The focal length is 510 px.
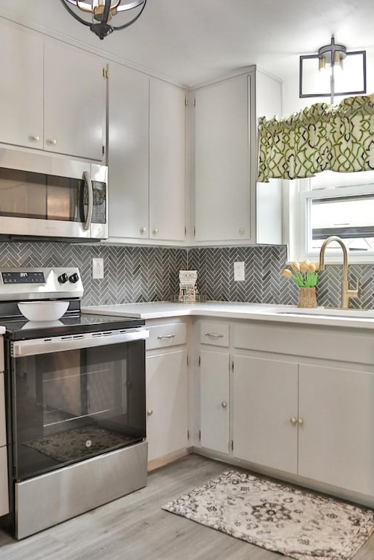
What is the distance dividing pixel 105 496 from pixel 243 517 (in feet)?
2.22

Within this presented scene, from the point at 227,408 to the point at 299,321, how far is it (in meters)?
0.72

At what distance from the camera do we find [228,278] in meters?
3.62

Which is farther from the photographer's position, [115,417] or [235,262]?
[235,262]

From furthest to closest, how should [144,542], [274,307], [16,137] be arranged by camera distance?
[274,307] > [16,137] > [144,542]

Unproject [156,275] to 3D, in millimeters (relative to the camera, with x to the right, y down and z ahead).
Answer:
(-216, -35, 3619)

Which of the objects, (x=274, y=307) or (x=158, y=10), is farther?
(x=274, y=307)

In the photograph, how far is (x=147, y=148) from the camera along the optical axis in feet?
10.4

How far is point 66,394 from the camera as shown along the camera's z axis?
234 centimetres

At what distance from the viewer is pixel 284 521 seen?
7.44 feet

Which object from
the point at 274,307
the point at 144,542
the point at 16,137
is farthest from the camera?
the point at 274,307

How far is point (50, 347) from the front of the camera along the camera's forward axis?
7.29ft

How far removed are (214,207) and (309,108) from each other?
0.84 meters

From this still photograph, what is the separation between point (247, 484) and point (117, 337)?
104 cm

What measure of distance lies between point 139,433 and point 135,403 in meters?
0.16

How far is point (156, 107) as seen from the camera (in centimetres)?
323

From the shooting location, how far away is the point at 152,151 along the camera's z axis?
3208 millimetres

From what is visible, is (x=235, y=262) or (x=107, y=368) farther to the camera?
(x=235, y=262)

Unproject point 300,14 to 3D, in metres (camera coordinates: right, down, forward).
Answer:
(0.55, -1.29, 2.44)

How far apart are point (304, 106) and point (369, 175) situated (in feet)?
2.16

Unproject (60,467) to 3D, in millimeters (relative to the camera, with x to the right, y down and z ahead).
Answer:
(-572, 851, 2312)

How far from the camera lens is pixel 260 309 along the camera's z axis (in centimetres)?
306

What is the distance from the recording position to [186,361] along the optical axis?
9.90 ft
